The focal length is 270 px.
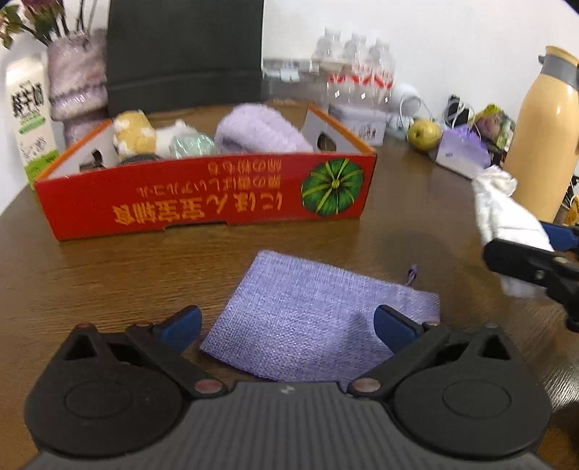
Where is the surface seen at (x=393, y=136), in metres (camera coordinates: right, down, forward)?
(0.240, -0.239, 0.550)

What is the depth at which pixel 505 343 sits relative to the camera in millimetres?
67

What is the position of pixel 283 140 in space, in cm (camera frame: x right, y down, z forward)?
(-0.4, -8.7, 22.2)

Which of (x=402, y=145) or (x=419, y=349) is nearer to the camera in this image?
(x=419, y=349)

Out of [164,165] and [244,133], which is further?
[244,133]

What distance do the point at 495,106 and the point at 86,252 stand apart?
0.875 metres

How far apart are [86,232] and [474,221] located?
436 mm

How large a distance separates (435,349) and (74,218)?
0.916ft

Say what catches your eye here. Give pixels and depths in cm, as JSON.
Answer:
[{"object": "brown wooden table", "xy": [109, 275], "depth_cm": 18.1}, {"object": "flat lilac woven pouch", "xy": [318, 318], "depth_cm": 16.5}]

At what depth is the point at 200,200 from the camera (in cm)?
21.4

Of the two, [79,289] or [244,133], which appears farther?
[244,133]

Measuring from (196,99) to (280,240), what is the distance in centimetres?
29.0

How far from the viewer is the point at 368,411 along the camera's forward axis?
49mm

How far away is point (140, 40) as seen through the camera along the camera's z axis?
10.85 inches

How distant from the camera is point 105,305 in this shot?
0.159 meters

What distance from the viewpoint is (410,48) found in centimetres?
47.7

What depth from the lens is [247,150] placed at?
0.745ft

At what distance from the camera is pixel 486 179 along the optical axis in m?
0.129
